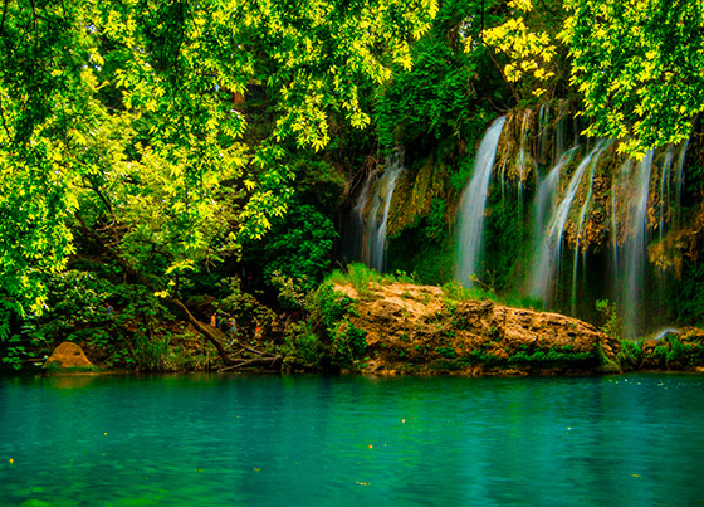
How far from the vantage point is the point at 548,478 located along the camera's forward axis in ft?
20.3

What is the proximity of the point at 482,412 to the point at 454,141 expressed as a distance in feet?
64.1

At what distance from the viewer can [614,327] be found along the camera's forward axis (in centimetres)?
2118

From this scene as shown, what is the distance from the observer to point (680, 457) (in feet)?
22.7

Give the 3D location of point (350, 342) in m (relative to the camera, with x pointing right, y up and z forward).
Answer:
(-0.04, -2.39, 18.90)

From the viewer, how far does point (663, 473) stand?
6219 millimetres

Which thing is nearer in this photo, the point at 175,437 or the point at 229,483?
the point at 229,483

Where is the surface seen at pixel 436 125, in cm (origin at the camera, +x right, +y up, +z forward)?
(345, 513, 2901)

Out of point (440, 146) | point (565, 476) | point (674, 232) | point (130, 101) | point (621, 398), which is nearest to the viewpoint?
point (565, 476)

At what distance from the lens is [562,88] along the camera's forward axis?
27211 millimetres

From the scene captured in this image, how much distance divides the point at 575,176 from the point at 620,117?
1533 cm

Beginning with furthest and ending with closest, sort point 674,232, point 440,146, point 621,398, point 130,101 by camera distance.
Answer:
point 440,146, point 674,232, point 621,398, point 130,101

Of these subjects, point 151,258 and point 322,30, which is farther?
point 151,258

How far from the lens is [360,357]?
18.9 metres

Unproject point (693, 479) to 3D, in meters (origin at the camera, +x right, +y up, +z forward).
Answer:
(2.97, -1.97, 5.92)

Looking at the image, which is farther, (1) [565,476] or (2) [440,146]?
(2) [440,146]

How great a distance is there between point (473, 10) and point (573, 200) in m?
8.25

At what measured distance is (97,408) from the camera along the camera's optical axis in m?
12.2

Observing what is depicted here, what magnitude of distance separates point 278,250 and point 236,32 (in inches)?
893

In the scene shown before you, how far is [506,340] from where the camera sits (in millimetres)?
17902

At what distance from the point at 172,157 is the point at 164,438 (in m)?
3.68

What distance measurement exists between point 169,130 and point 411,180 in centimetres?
2363

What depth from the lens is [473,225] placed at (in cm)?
2686
